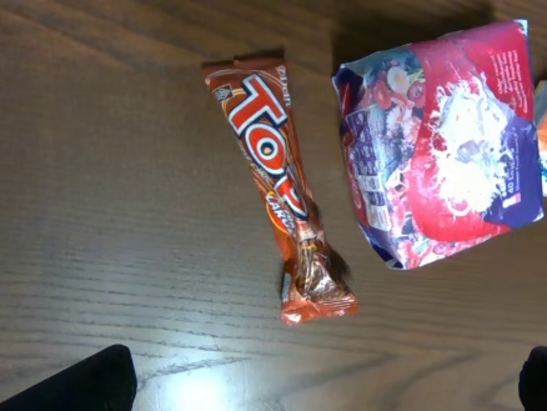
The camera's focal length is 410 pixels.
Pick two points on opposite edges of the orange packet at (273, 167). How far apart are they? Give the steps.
Actual span: about 17.0 cm
Endpoints: (241, 60), (318, 316)
Apparent span = sqrt((318 - 241)^2 + (316 - 60)^2) = 267 px
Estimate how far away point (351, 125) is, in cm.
24.1
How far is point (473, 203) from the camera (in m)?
0.25
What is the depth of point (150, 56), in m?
0.24
